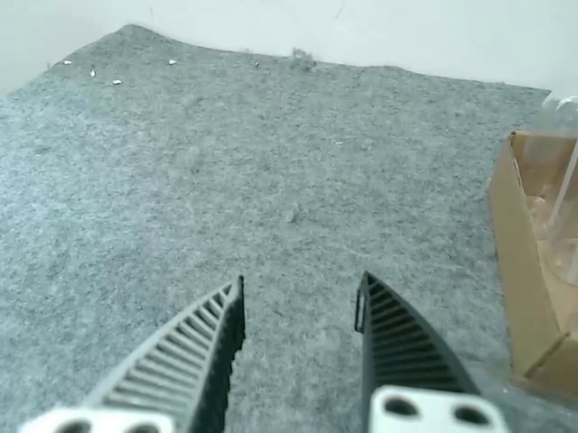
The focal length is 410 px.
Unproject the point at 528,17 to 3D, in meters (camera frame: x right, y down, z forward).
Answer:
(0.255, -0.215, 0.430)

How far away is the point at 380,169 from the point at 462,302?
0.130 meters

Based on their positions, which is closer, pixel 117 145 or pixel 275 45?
pixel 117 145

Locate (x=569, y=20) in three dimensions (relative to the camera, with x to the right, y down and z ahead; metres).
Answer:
(0.291, -0.208, 0.418)

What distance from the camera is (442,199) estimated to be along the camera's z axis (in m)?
0.308

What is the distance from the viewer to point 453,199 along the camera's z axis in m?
0.308

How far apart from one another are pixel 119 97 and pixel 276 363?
35.4 centimetres

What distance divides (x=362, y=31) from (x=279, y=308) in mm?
392

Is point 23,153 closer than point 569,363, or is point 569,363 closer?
point 569,363

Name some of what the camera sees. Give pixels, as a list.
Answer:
- box wall (528, 271)

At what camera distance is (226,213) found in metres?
0.311

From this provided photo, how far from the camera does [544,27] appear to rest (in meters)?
0.430

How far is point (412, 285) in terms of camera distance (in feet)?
0.863

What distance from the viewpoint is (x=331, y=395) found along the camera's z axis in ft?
0.731

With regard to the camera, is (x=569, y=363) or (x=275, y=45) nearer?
(x=569, y=363)

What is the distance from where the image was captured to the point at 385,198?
31.4 centimetres

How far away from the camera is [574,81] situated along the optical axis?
1.462 feet
